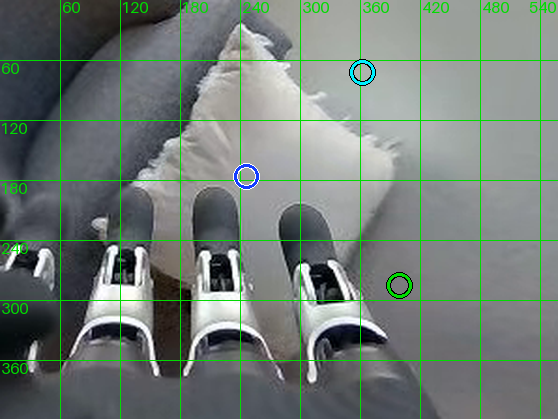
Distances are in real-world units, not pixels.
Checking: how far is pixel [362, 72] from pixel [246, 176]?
About 53.4 cm apart.

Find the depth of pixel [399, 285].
98.6 cm or so.

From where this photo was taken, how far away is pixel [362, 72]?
Approximately 127.6 cm.

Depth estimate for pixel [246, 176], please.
Looks like 86.8 cm.

